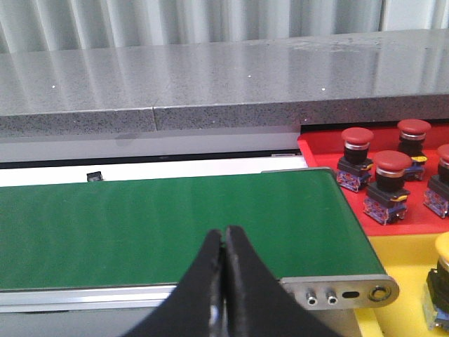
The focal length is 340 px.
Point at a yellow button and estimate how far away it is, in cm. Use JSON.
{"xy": [442, 242], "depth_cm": 25.6}
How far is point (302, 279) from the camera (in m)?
0.243
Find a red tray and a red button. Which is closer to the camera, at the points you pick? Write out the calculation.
Red tray: pixel (321, 147), depth ≈ 54.7 cm
Red button: pixel (358, 136), depth ≈ 42.4 cm
Compare the depths: 42.4 < 54.7
Closer to the camera: red button
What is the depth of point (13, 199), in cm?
36.3
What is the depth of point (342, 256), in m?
0.262
